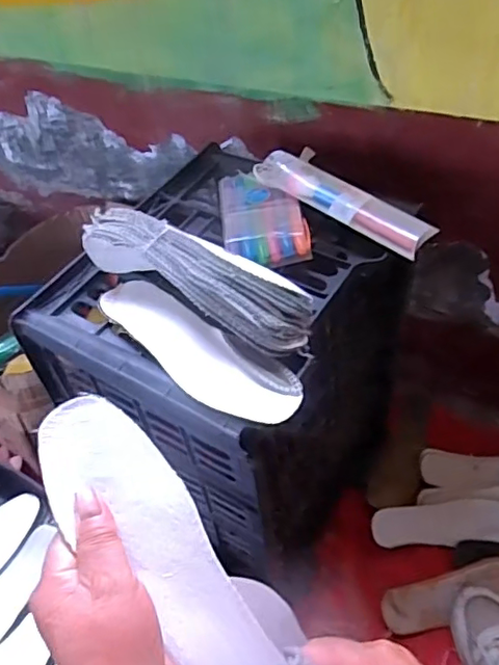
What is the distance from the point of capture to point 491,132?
0.68 m

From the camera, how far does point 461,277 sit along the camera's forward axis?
33.06 inches

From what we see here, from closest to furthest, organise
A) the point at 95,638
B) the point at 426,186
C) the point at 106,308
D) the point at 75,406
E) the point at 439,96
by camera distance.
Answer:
the point at 95,638 → the point at 75,406 → the point at 106,308 → the point at 439,96 → the point at 426,186

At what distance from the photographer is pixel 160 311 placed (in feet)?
1.82

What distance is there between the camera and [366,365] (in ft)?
2.50

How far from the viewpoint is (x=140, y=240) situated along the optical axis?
55.2 centimetres

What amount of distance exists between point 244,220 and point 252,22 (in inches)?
10.59

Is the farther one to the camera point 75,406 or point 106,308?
point 106,308

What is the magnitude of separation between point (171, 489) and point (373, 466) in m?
0.62

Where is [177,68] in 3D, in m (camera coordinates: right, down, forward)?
(-0.095, -0.349, 0.799)

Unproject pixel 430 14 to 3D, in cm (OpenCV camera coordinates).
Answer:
(18.6, -32.7, 61.9)

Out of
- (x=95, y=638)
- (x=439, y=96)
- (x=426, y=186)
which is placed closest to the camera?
(x=95, y=638)

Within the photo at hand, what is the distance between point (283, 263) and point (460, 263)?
13.24 inches

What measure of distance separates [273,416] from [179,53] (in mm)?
543

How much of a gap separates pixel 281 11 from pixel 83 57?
0.32 metres

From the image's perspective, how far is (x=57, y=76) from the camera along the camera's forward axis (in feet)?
2.98

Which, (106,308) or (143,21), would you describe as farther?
(143,21)

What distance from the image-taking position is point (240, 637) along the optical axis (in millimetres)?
340

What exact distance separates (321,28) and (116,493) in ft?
1.86

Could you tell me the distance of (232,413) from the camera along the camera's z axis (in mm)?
471

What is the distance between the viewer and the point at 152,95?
0.85 m

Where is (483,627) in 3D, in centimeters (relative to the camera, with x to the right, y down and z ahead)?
(28.4, 35.7, 74.0)

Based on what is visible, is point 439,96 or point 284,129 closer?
point 439,96
